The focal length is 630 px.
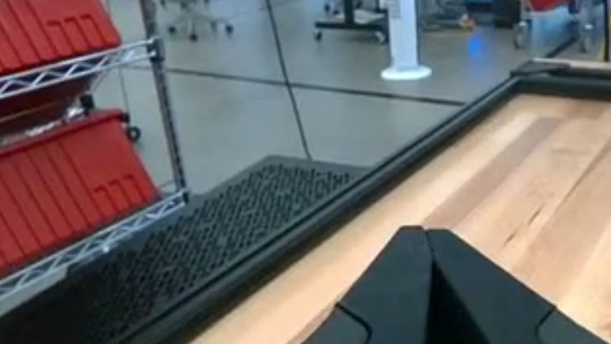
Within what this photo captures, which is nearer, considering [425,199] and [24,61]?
[425,199]

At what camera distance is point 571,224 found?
1.518ft

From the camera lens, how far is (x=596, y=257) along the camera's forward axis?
416 mm

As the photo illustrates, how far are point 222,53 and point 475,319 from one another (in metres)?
4.710

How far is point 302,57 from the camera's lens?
4.459 m

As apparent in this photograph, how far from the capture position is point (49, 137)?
4.203ft

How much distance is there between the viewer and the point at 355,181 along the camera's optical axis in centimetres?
55.1

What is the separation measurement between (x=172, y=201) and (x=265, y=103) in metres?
2.203

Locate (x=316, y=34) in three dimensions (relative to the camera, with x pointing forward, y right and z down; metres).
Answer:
(5.025, 0.098, -1.103)

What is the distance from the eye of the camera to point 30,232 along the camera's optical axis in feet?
3.942

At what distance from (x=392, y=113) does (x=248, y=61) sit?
1.596m

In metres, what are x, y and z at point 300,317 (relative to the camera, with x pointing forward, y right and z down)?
(0.399, -0.002, 0.091)

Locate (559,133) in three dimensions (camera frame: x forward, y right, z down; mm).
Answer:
(634, 266, -41)

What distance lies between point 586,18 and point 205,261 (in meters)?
3.545

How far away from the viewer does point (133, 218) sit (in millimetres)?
1340

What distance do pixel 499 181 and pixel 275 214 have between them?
1.299 ft

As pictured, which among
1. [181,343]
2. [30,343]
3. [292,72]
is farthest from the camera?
[292,72]

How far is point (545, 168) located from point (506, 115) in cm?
15.6

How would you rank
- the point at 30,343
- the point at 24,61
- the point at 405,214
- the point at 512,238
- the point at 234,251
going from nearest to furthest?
the point at 512,238
the point at 405,214
the point at 30,343
the point at 234,251
the point at 24,61

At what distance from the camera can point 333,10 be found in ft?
16.632

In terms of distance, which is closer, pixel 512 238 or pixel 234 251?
pixel 512 238

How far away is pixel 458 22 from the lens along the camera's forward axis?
467.6cm
